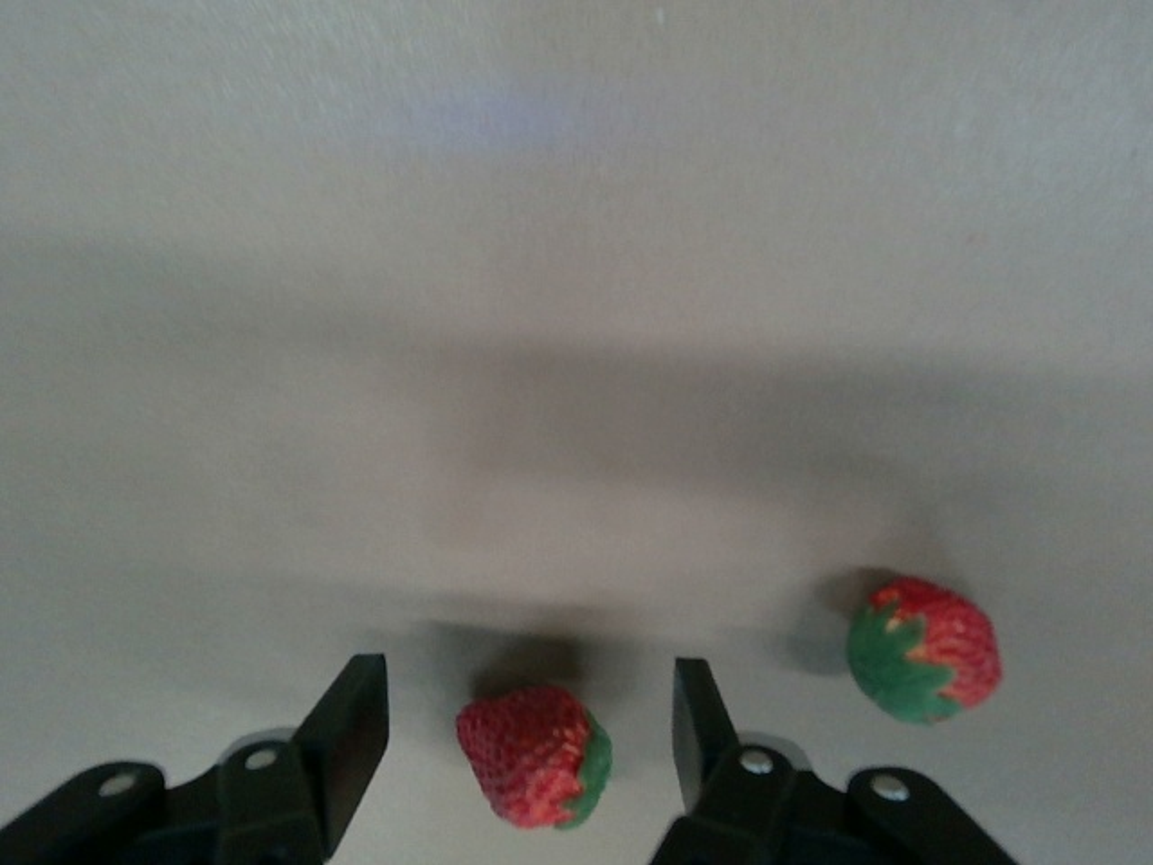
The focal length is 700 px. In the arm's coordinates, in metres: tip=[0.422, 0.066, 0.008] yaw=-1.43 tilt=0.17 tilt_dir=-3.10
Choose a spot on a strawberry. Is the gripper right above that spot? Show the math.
Strawberry: at (537, 752)
Going straight down, the gripper lands at: (539, 649)
Error right in the image ≈ 0.001 m
Error up in the image ≈ -0.008 m
Image right, in the arm's axes = (cos(yaw), sin(yaw)) = (cos(-1.43), sin(-1.43)) = (0.140, -0.990)
Image up, in the arm's axes = (-sin(yaw), cos(yaw)) = (0.990, 0.140)
Move = error right × image right + error up × image up = 0.001 × (0.140, -0.990) + (-0.008) × (0.990, 0.140) = (-0.008, -0.002) m
New position = tip + move = (0.422, 0.066) + (-0.008, -0.002) = (0.414, 0.064) m
Distance to move = √((-0.008)² + (-0.002)²) = 0.008 m
Lined up (within 0.02 m)? 0.008 < 0.02, so yes
